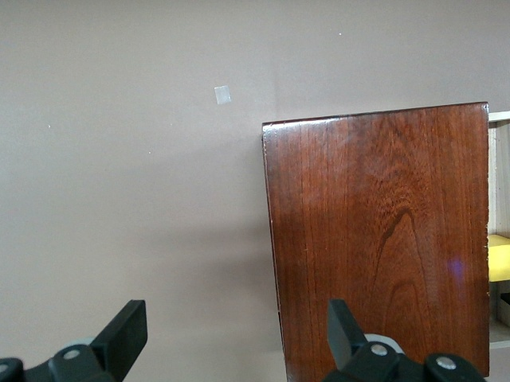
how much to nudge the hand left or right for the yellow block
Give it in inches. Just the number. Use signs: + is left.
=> -13.3
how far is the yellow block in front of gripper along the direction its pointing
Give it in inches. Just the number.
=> 9.9
